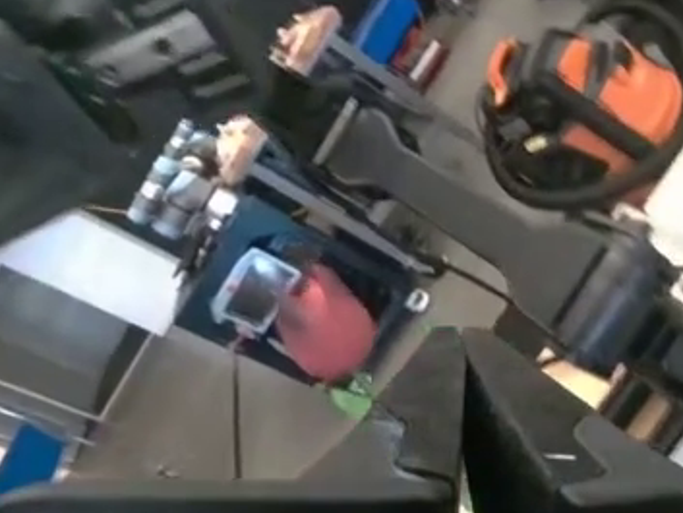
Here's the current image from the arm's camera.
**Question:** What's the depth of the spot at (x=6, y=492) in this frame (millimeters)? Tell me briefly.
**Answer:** Looking through the camera, the spot at (x=6, y=492) is about 3602 millimeters away.

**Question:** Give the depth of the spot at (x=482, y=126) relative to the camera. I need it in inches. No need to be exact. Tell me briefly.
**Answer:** The camera sees the spot at (x=482, y=126) at a depth of 69 inches.

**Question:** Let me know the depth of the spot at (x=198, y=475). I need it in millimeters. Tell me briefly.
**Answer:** The spot at (x=198, y=475) sits 3954 millimeters from the camera.

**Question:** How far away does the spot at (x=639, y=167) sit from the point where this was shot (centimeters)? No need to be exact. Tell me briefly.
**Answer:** In camera coordinates, the spot at (x=639, y=167) has a depth of 151 centimeters.

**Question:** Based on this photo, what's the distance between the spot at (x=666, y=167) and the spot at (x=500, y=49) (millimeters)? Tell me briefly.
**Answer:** The 3D distance between the spot at (x=666, y=167) and the spot at (x=500, y=49) comes to 539 millimeters.

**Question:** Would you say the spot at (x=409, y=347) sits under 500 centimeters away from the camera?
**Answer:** Yes.

